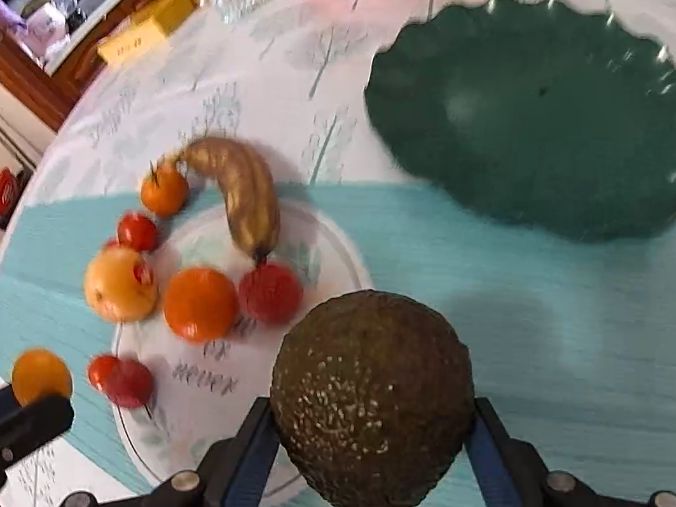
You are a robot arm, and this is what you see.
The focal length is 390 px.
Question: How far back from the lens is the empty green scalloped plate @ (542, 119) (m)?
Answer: Around 0.210 m.

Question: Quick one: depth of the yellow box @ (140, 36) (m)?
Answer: Around 0.449 m.

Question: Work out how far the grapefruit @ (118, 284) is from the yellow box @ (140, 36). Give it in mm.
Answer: Around 541 mm.

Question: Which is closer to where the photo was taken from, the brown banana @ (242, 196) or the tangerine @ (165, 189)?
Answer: The brown banana.

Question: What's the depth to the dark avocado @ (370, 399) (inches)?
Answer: Around 3.6 in.

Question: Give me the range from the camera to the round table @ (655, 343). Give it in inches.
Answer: Around 6.2 in.

